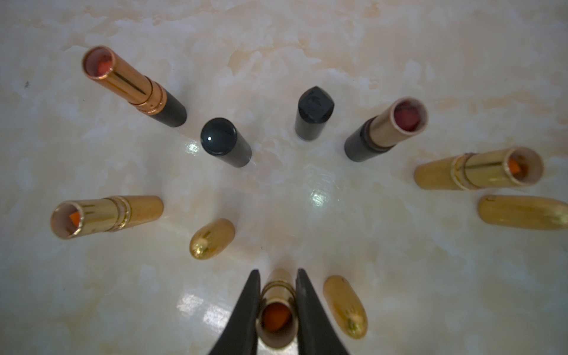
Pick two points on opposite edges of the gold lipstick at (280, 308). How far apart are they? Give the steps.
Actual size: about 1.4 cm
Edges: (260, 305), (297, 312)
Size in pixels = sqrt((297 - 260)^2 + (312 - 305)^2) = 38 px
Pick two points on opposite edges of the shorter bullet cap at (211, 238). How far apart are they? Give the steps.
Actual size: about 1.8 cm
Edges: (204, 226), (220, 252)
Size in pixels = sqrt((220 - 204)^2 + (252 - 226)^2) = 31 px
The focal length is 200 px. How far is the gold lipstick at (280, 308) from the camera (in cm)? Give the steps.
Depth = focal length * actual size / size in pixels = 200 * 1.4 / 38 = 7.4 cm
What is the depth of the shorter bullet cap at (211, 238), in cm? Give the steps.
Depth = focal length * actual size / size in pixels = 200 * 1.8 / 31 = 11.6 cm
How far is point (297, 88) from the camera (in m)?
0.156
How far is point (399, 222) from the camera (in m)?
0.142
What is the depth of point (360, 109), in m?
0.152
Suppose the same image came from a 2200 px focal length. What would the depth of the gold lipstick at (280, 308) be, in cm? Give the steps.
Depth = focal length * actual size / size in pixels = 2200 * 1.4 / 38 = 81.1 cm
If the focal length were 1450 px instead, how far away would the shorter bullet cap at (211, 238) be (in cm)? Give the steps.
Depth = focal length * actual size / size in pixels = 1450 * 1.8 / 31 = 84.2 cm
